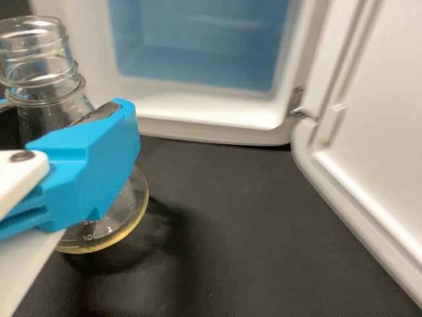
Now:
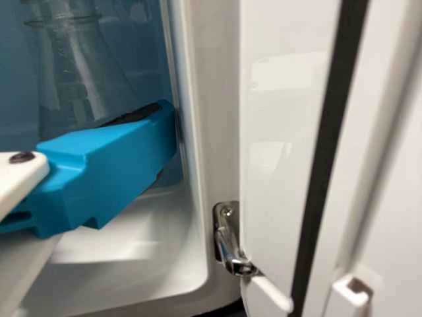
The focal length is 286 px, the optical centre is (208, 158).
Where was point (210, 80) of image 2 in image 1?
[310, 33]
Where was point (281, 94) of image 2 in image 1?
[333, 41]
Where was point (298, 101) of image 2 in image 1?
[337, 43]
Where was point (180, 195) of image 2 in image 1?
[268, 97]
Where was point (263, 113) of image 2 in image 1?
[326, 47]
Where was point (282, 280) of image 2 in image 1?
[314, 114]
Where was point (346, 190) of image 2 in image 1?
[343, 72]
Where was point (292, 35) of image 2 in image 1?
[340, 23]
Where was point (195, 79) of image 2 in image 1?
[305, 31]
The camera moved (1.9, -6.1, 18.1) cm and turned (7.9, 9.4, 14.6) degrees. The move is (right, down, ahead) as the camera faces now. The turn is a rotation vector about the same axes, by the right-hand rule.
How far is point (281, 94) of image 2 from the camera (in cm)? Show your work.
Same point in image 1: (333, 41)
Lens distortion: small
Corrected for the turn = (333, 41) rotated by (-7.9, -9.4, -14.6) degrees = (251, 70)
Shift in x = 251 - 281 = -30 px
Pixels from centre = 251 - 208 = 43 px
Depth = (focal length * move right - pixels from centre * move ahead) / shift = (286 * 1.9 - 43 * 18.1) / (-30) = (543.4 - 778.3) / (-30) = -234.9 / (-30) = 7.8 cm
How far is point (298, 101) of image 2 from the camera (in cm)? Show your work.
Same point in image 1: (337, 43)
Lens distortion: small
Corrected for the turn = (337, 43) rotated by (-7.9, -9.4, -14.6) degrees = (255, 71)
Shift in x = 255 - 298 = -43 px
Pixels from centre = 255 - 208 = 47 px
Depth = (focal length * move right - pixels from centre * move ahead) / shift = (286 * 1.9 - 47 * 18.1) / (-43) = (543.4 - 850.7) / (-43) = -307.3 / (-43) = 7.1 cm
